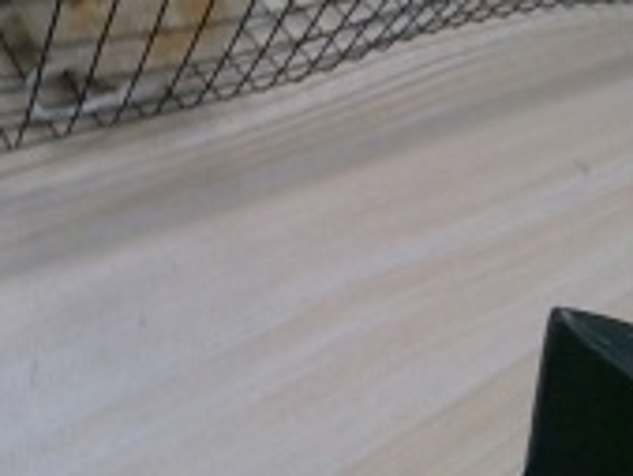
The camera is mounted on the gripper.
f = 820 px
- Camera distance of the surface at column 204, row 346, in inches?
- Estimated at 7.6 in.
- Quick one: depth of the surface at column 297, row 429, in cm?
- Approximately 19.4 cm.
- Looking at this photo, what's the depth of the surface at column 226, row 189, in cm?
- Close to 22.3 cm.
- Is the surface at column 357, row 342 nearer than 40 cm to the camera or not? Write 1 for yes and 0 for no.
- 1
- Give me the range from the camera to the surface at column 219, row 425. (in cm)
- Approximately 18.5 cm.
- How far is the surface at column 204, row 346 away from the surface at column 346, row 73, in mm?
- I get 115 mm.
